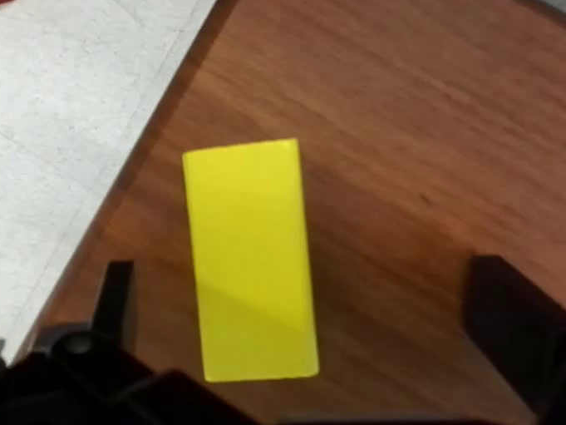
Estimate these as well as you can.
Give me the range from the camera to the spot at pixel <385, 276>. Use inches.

6.7 in

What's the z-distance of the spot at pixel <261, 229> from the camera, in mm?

163 mm

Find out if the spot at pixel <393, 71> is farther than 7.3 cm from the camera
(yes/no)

Yes

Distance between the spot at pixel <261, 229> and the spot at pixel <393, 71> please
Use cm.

5.4 cm

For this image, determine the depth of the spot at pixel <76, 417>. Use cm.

11.1 cm

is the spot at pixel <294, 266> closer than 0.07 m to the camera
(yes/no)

No

